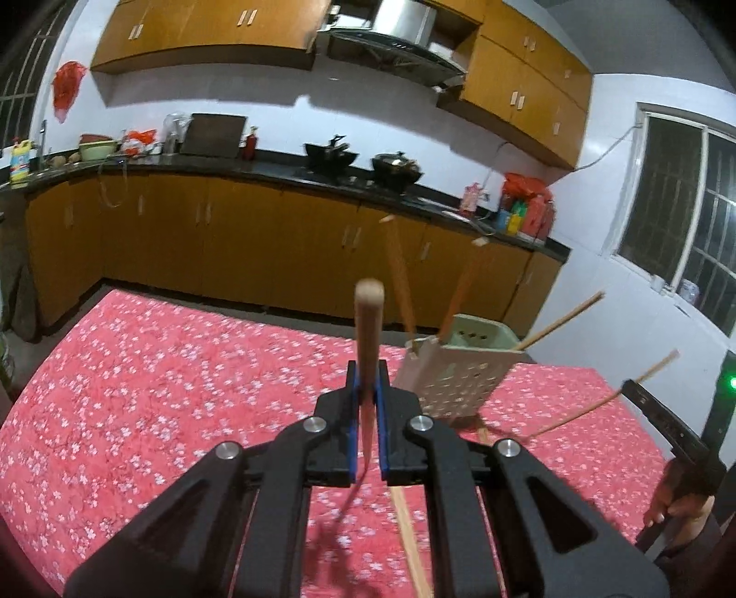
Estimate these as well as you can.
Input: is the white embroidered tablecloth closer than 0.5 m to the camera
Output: I don't see a white embroidered tablecloth.
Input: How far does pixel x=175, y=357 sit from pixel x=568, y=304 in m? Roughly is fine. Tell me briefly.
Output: Just about 2.1 m.
